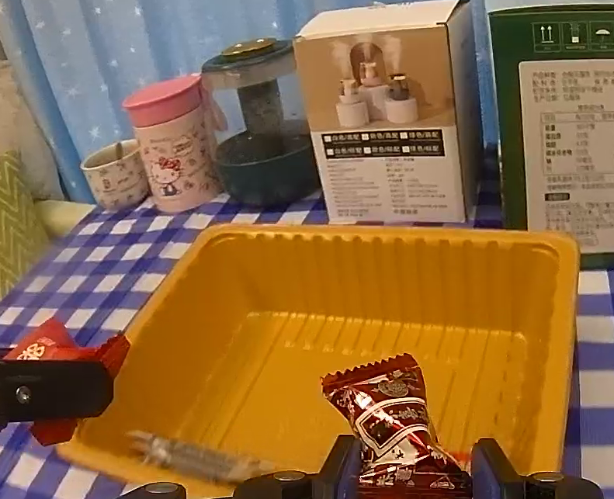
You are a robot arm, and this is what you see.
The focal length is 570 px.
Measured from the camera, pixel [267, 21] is 82.7 centimeters away.
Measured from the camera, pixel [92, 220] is 70.3 centimeters away.
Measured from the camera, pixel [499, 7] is 33.6 centimeters away.
